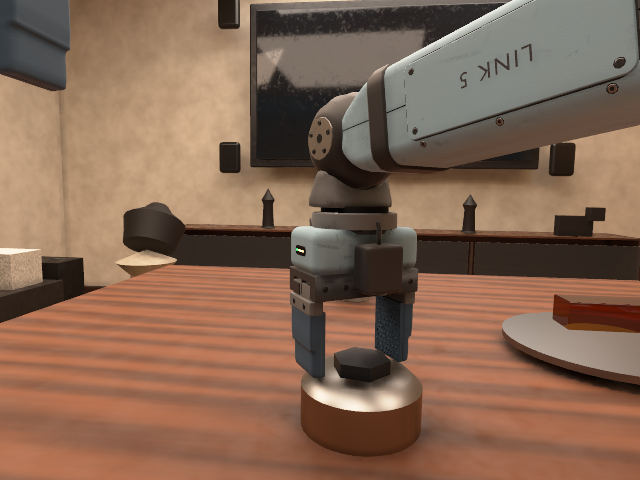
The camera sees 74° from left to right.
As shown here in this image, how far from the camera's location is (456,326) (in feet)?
2.040

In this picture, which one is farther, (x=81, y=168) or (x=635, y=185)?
(x=81, y=168)

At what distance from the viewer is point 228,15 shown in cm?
343.6

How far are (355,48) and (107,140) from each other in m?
2.362

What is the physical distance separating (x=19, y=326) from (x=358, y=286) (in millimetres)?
531

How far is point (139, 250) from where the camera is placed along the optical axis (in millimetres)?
2255

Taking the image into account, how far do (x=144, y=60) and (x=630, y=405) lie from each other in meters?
4.226

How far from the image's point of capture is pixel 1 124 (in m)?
3.288

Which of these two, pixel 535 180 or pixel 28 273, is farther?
pixel 535 180

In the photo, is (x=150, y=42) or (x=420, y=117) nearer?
(x=420, y=117)

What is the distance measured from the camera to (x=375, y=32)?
130.12 inches

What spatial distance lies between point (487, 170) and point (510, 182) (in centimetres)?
21.4

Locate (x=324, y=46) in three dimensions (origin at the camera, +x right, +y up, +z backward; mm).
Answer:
(36, 1529, -3356)

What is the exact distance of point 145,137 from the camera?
3.839 meters

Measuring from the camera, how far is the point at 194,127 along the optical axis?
378.1 centimetres

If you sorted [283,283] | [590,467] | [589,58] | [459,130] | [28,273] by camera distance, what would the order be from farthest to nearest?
[28,273] > [283,283] > [590,467] > [459,130] > [589,58]

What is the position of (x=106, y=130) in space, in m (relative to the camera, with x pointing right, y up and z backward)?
(-1.946, 0.998, -3.871)

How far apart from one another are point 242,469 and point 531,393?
0.284 meters

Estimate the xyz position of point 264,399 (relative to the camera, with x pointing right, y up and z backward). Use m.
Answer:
(-0.051, -0.147, -0.390)

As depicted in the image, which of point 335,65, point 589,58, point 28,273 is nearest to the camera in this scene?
point 589,58

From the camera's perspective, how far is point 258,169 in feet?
12.328

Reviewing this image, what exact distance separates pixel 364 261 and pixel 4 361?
429 millimetres

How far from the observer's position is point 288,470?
0.951ft
